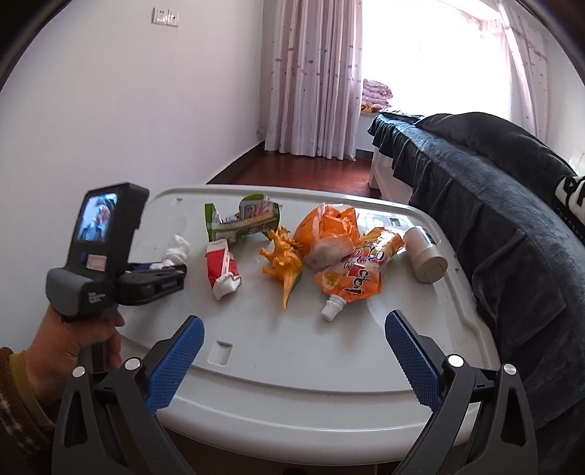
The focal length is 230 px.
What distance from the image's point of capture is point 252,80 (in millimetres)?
1342

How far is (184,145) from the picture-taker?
863 millimetres

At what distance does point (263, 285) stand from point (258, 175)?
4.488 feet

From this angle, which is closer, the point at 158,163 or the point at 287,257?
the point at 287,257

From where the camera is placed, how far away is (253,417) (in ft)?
0.49

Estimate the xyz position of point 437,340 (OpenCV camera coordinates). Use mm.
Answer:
(162, 99, 205)

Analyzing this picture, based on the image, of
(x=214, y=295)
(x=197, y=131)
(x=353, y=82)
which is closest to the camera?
(x=214, y=295)

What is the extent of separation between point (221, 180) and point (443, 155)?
1.22m

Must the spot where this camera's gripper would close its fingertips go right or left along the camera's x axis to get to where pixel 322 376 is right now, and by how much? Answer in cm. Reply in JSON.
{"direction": "right", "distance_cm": 2.4}

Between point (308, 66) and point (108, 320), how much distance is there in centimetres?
196.6

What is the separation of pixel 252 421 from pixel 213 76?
137.7cm

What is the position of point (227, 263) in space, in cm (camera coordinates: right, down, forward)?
(-7.9, 1.1, 25.9)

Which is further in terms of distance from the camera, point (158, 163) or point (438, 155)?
point (158, 163)

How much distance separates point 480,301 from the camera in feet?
0.72

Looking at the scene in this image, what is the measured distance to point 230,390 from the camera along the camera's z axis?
0.551 feet

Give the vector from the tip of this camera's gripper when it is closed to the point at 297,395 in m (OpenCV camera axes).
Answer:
(0.001, 0.087, 0.040)

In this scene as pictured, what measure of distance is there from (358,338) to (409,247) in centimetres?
15.7

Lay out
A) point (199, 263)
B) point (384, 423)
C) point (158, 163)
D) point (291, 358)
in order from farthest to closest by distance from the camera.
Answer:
point (158, 163), point (199, 263), point (291, 358), point (384, 423)

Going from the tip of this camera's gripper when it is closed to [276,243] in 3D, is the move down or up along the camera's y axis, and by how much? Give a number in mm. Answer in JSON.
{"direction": "up", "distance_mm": 50}

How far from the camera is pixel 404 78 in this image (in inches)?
55.78

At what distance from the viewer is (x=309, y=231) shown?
0.942ft

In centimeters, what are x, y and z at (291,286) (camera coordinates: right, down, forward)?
(-0.3, 3.6, 24.9)

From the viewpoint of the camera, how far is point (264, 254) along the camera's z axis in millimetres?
288

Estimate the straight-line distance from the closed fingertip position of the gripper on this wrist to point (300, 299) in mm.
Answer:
127

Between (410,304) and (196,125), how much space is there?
1.14 metres

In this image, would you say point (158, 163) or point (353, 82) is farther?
point (353, 82)

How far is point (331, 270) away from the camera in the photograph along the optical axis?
27.3cm
